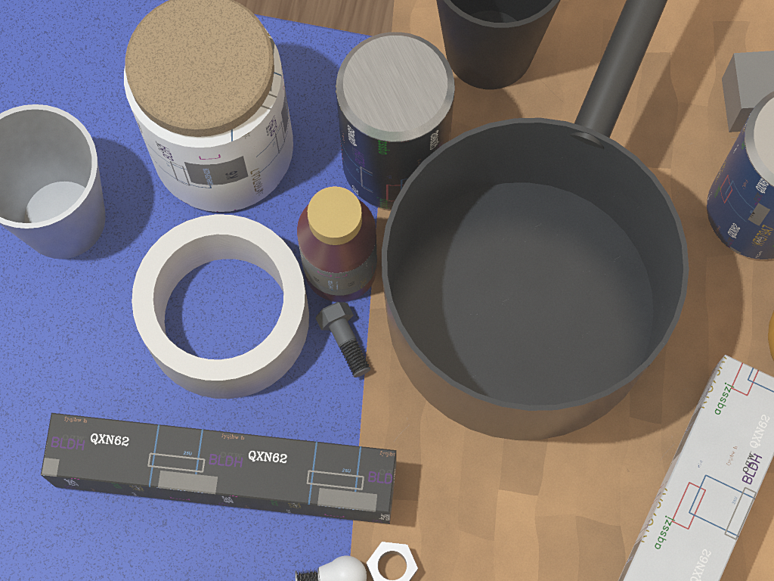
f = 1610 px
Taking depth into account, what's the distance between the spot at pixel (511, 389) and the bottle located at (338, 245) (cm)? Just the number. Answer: 14.6
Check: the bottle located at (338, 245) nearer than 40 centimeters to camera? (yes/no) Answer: No
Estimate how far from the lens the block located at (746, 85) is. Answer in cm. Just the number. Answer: 98.1
